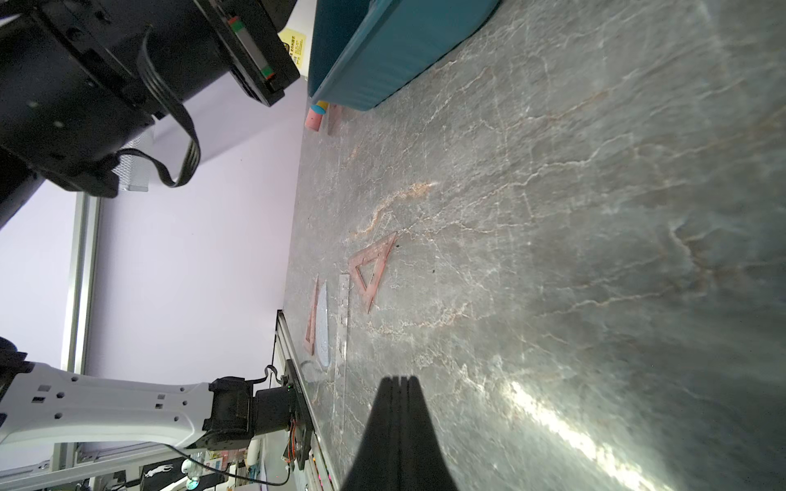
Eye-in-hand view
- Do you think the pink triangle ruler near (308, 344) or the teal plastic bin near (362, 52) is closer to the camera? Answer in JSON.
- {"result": "teal plastic bin"}
